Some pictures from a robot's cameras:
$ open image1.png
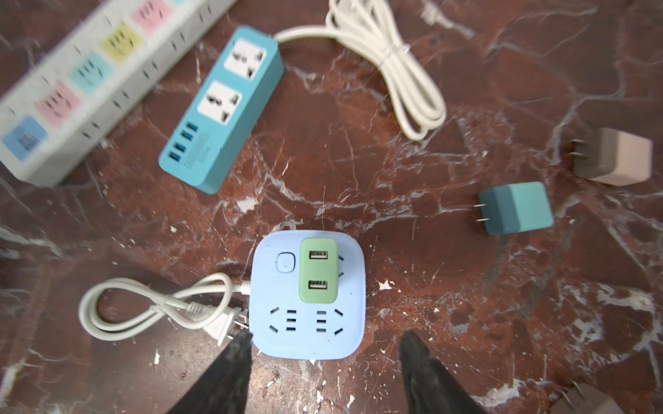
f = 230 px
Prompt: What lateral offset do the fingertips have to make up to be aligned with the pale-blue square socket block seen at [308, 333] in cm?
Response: left by 1.0 cm

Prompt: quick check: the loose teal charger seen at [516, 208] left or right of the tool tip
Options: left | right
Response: right

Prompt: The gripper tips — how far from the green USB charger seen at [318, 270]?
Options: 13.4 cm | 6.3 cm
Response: 6.3 cm

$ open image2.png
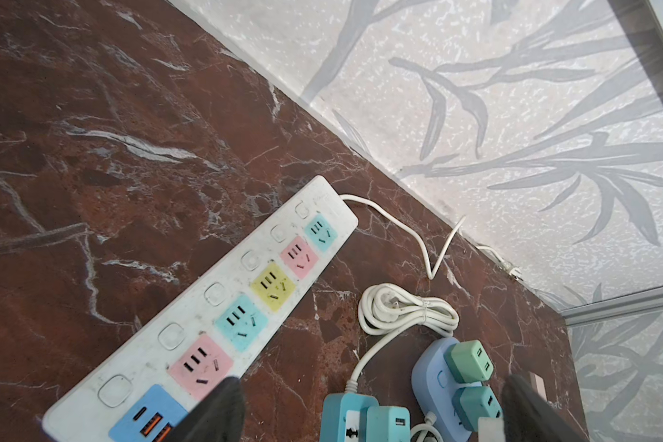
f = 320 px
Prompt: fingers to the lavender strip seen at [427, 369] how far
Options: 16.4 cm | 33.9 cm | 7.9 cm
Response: 33.9 cm

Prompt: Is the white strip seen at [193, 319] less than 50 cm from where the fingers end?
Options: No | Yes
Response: Yes

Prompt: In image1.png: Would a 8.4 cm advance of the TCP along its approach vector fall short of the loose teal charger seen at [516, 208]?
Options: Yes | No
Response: Yes

